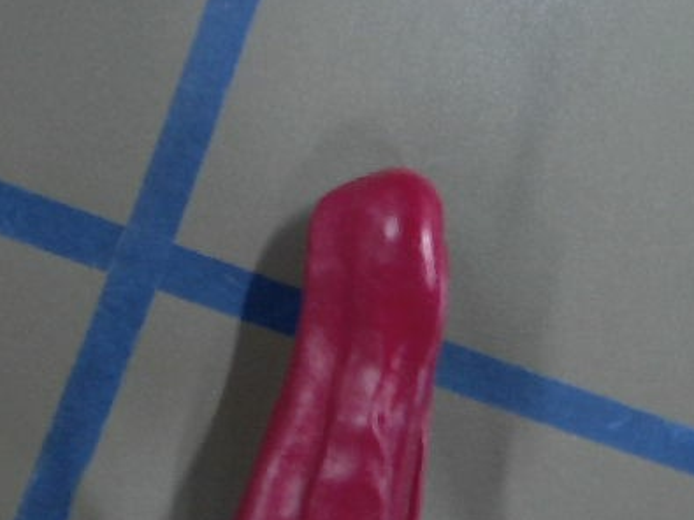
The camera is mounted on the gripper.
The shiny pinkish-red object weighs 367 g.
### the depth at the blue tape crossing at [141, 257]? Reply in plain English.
161 millimeters or so.

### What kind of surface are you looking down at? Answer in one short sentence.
It is a flat grey surface marked with strips of tape.

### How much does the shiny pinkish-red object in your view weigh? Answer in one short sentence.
It weighs 367 g.

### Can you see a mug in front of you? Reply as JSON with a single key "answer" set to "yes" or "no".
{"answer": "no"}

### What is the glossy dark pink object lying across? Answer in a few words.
A strip of blue tape

